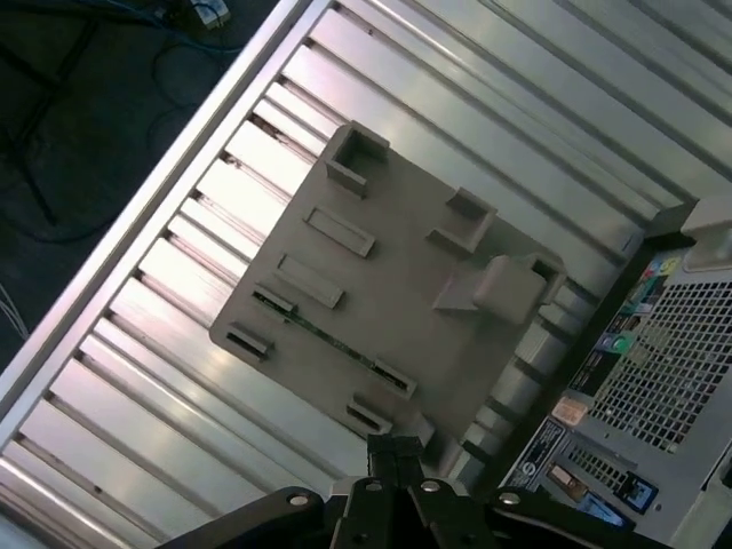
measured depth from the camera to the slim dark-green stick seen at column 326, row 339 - 35.5 cm
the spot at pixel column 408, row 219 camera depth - 36.4 cm
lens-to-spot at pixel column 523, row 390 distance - 37.0 cm
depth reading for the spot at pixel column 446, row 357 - 36.2 cm
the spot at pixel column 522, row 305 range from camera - 22.7 cm
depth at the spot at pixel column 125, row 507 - 35.9 cm
